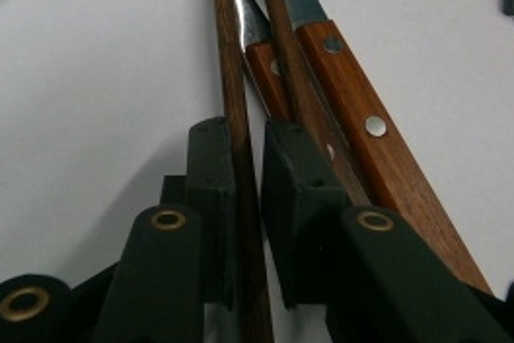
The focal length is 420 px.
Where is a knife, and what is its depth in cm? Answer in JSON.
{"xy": [398, 186], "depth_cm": 10.8}
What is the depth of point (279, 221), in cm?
7.9
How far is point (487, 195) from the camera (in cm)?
11.9
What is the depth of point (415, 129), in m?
0.126
